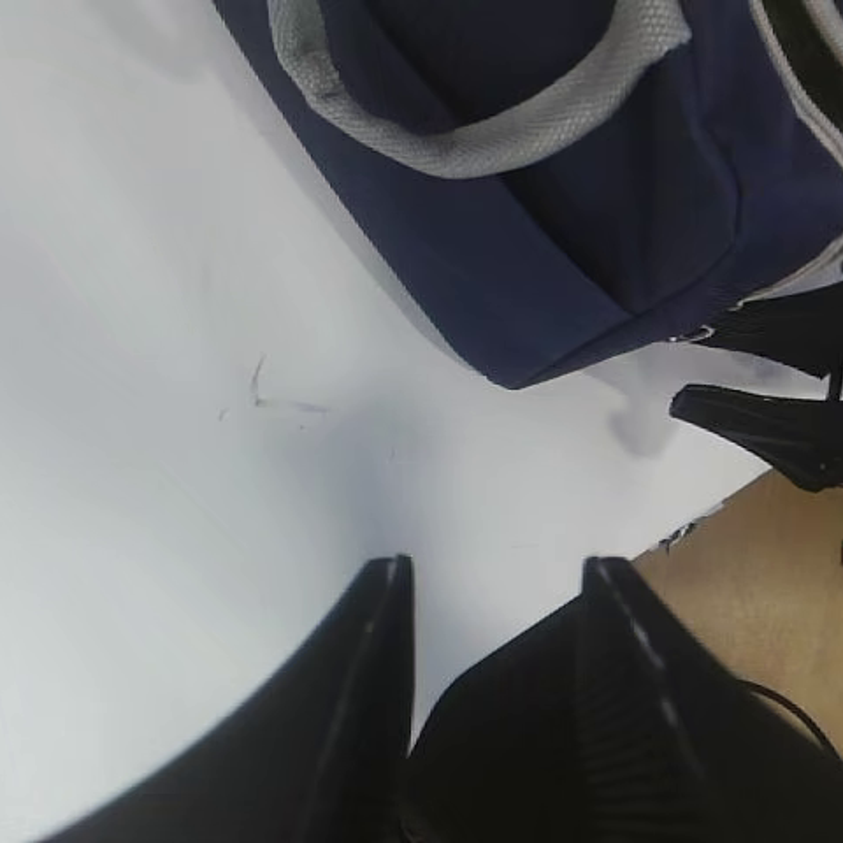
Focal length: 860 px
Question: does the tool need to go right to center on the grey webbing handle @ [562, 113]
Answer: Yes.

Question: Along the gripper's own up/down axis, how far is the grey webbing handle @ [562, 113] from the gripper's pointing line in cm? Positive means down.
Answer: -6.3

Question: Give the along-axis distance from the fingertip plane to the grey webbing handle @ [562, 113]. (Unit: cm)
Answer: 13.9

